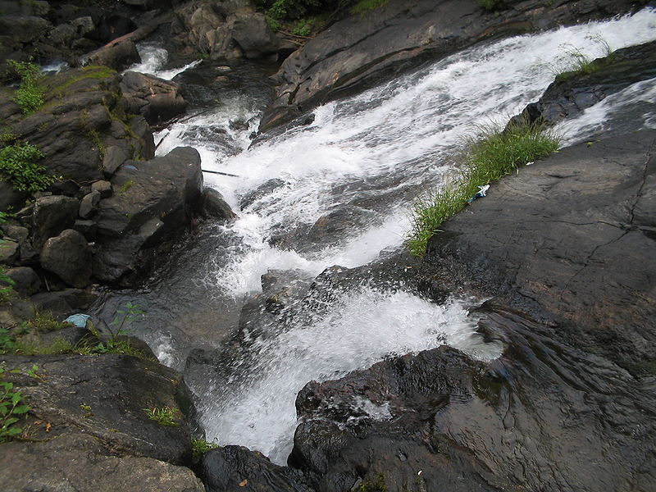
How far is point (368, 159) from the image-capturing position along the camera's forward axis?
8719 mm

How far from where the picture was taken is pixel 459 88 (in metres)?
9.65

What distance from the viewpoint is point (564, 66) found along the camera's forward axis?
348 inches

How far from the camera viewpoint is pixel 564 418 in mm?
3420

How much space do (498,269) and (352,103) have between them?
7.20m

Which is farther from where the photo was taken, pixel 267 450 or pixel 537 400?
pixel 267 450

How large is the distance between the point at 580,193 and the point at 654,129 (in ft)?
4.93

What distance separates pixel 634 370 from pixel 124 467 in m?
4.02

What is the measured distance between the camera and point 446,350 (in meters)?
4.23

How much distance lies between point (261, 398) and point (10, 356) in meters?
2.45

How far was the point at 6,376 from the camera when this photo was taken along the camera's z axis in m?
3.55

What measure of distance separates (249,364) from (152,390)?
1.38 metres

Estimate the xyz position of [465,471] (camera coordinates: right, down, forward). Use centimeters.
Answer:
(100, 164, 320)

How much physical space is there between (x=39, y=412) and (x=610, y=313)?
192 inches

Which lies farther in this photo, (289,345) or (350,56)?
(350,56)

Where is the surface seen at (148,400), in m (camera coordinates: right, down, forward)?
(-1.66, 1.42, 4.04)

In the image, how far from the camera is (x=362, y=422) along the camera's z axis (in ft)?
12.6

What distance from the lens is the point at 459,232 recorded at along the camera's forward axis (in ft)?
18.3

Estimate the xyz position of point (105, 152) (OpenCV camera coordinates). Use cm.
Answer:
(-413, -174, 814)

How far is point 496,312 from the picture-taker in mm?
4484

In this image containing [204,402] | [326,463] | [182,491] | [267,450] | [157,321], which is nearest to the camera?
[182,491]

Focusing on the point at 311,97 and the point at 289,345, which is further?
the point at 311,97

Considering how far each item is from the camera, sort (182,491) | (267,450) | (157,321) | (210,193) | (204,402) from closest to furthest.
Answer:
1. (182,491)
2. (267,450)
3. (204,402)
4. (157,321)
5. (210,193)
